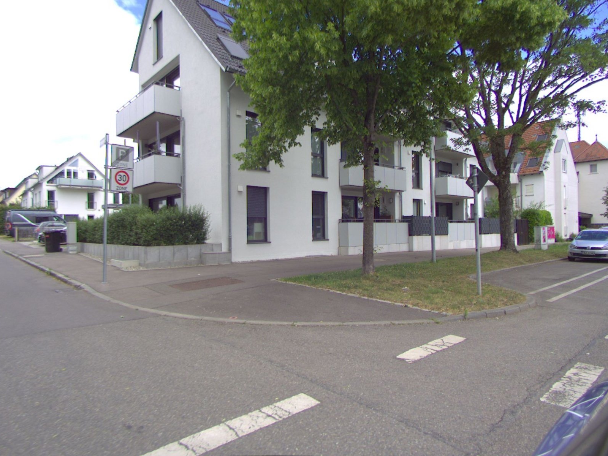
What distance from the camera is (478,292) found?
811 centimetres

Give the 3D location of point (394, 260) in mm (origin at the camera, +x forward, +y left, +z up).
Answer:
(14936, -3467, -1224)

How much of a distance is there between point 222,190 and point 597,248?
1644 cm

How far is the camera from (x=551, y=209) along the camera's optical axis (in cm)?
3635

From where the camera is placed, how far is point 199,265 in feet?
40.8

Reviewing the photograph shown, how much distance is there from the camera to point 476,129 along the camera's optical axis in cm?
1500

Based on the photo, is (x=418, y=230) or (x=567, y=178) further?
(x=567, y=178)

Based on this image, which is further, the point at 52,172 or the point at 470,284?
the point at 52,172

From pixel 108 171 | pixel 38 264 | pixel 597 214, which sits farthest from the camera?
pixel 597 214

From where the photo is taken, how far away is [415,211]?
76.9ft

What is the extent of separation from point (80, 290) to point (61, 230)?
11.9 meters

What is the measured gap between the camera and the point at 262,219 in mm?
15655

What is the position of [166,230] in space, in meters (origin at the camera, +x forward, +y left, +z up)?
(12.27, 4.60, -0.08)

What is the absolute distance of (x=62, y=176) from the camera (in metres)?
42.7

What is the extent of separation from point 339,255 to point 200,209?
6.49 meters

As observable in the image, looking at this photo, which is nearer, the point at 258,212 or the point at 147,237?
the point at 147,237

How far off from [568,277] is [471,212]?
17276 millimetres

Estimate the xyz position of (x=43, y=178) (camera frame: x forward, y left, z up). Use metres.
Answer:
(42.58, 30.98, 5.63)

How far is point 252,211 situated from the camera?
1479 centimetres

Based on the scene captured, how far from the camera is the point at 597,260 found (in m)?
17.7

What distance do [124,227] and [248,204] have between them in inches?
182

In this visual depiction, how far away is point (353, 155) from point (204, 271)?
19.1 feet

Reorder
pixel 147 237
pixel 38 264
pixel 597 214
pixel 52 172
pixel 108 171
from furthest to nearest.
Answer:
pixel 597 214 → pixel 52 172 → pixel 38 264 → pixel 147 237 → pixel 108 171
